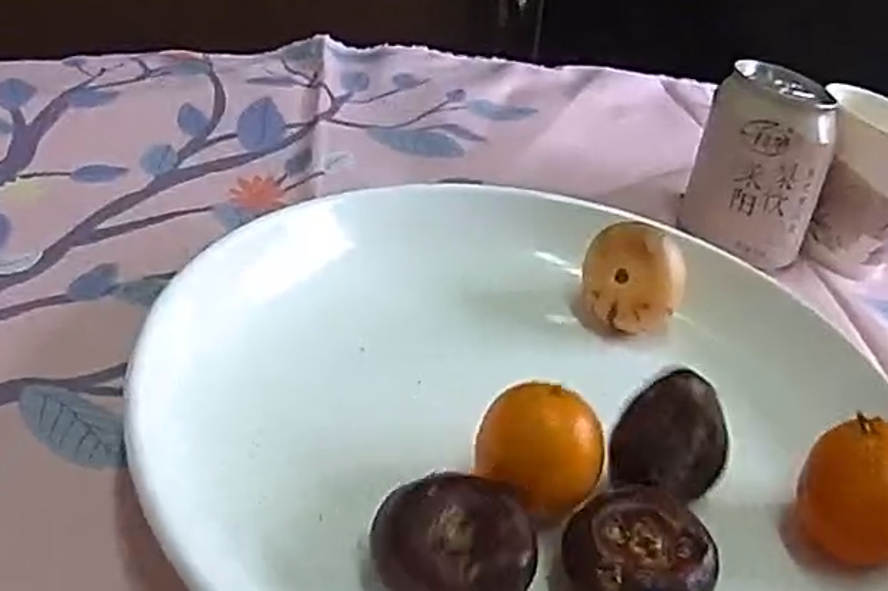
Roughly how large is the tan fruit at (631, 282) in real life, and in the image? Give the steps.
Physical span ≈ 4.2 cm
Opposite edges: (631, 223), (631, 337)
Apparent span = 337 - 223 = 114 px
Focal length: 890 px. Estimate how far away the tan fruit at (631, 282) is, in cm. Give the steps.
Depth = focal length × physical span / apparent span = 890 × 4.2 / 114 = 32.8 cm
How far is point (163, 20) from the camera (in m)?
1.020
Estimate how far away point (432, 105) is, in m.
0.487
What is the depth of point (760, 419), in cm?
29.3
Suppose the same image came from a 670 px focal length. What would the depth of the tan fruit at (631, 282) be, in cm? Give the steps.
Depth = focal length × physical span / apparent span = 670 × 4.2 / 114 = 24.7 cm
